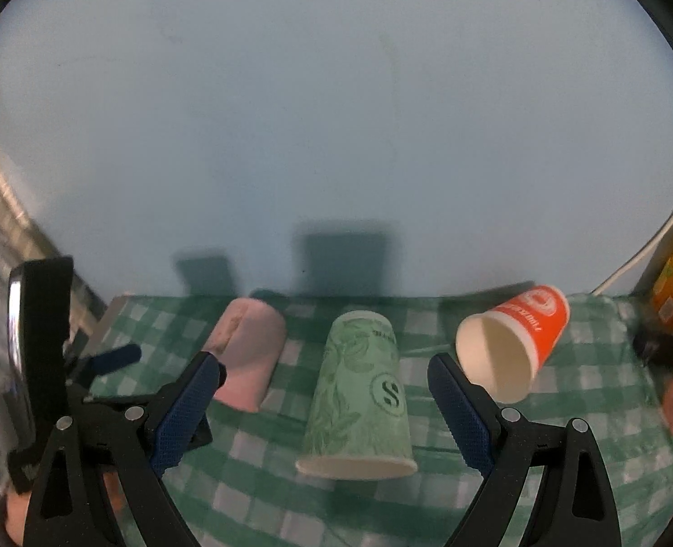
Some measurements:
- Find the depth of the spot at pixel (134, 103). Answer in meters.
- 0.170 m
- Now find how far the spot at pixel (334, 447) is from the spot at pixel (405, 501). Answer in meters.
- 0.102 m
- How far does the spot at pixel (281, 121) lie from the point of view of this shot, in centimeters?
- 18.5 cm
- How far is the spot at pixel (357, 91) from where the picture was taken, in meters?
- 0.162 m
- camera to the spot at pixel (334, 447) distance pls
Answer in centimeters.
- 14.1 cm
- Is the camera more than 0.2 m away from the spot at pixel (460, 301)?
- Yes
